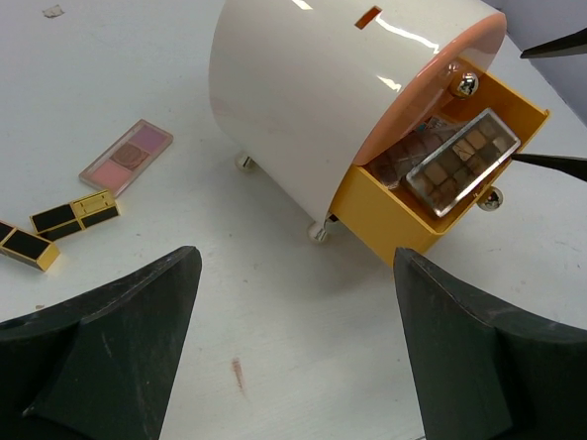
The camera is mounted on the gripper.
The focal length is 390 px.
The approach-axis offset between the TCP and the pink palette at (x=125, y=155) is 24.9 centimeters.
The axial distance from the jaws to the brown eyeshadow palette at (x=464, y=162) is 17.2 centimeters.
